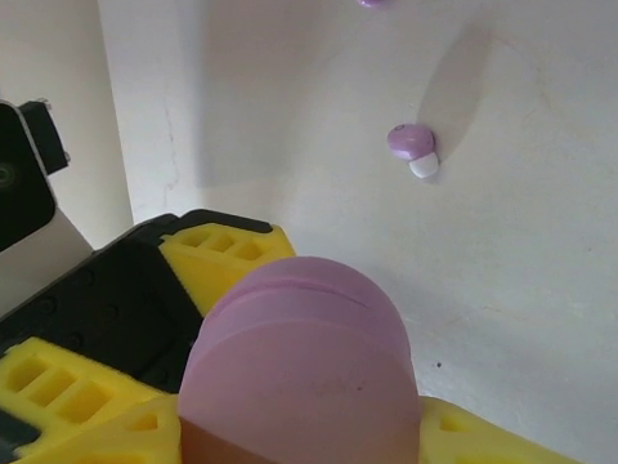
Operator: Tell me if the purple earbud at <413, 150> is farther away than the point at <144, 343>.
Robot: yes
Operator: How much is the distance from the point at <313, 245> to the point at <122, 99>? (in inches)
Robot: 16.1 inches
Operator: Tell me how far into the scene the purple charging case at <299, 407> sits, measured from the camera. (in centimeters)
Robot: 7.5 centimeters
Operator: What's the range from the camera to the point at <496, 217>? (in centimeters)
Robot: 20.6 centimeters
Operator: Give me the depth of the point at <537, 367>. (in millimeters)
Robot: 204 millimeters
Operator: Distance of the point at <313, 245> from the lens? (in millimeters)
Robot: 325 millimeters
